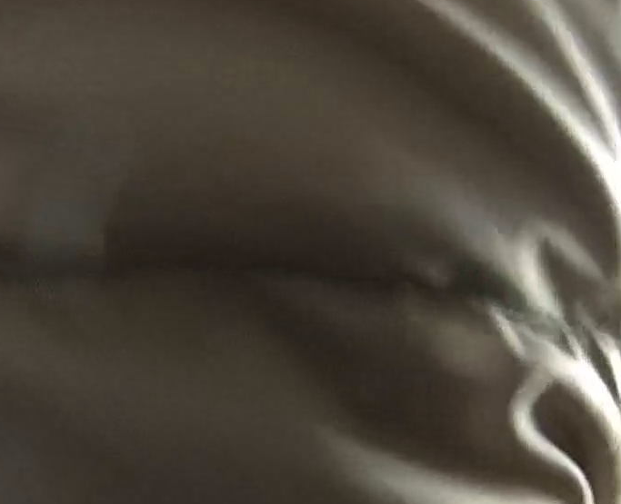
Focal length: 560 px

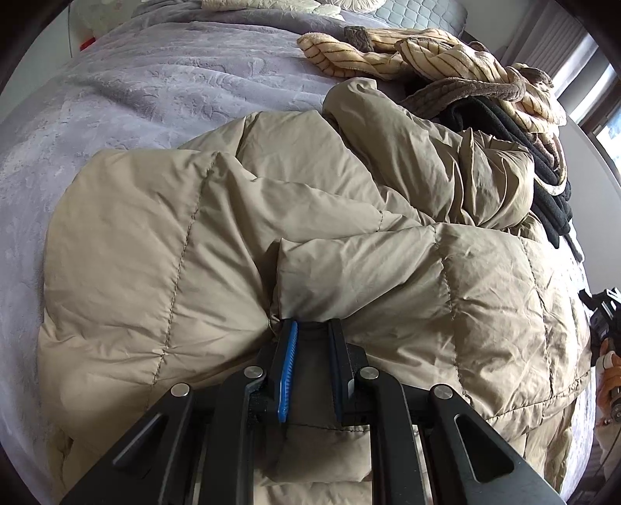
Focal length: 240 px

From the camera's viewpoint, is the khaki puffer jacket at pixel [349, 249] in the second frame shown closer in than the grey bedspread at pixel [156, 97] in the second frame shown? yes
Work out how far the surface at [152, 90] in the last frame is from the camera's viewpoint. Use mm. 188 millimetres
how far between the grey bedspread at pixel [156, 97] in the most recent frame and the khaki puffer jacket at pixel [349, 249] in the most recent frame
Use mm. 283 millimetres
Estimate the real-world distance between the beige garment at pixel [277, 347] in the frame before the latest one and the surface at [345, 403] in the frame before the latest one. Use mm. 9 millimetres
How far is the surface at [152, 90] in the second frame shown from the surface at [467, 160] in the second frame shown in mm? 356 millimetres
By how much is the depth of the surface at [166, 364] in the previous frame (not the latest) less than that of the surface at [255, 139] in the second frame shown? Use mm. 75 millimetres
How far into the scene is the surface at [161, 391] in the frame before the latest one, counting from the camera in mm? 52 millimetres
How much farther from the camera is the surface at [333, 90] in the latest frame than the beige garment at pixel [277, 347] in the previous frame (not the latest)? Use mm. 113 millimetres
